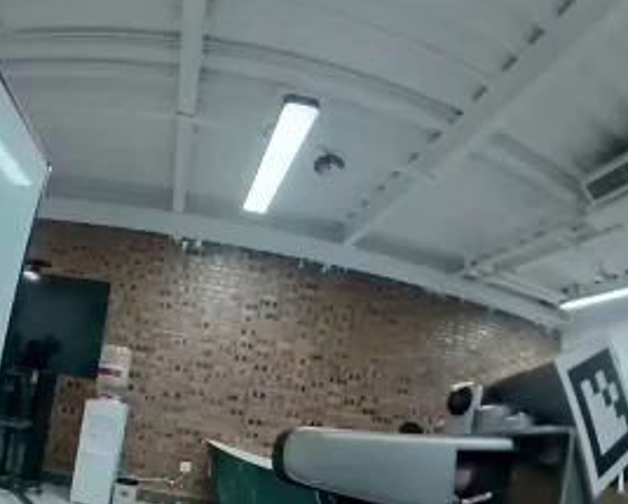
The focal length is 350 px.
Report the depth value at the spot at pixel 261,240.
About 323.7 cm
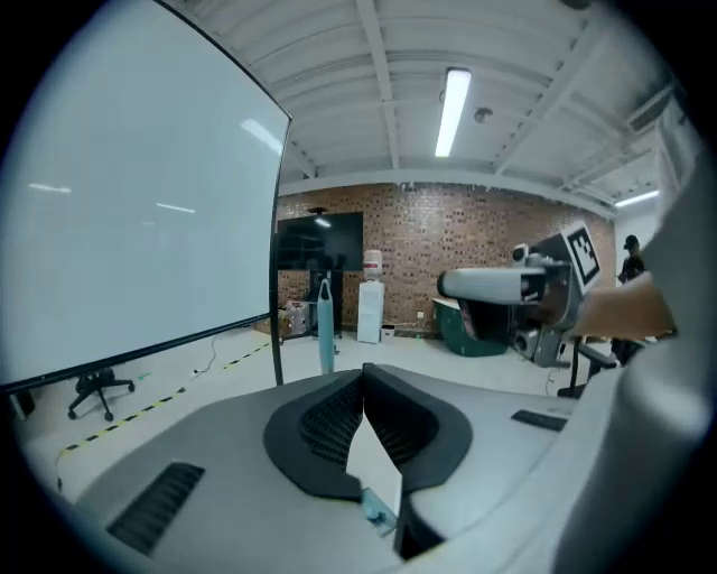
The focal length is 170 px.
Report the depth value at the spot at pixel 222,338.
About 187.1 cm
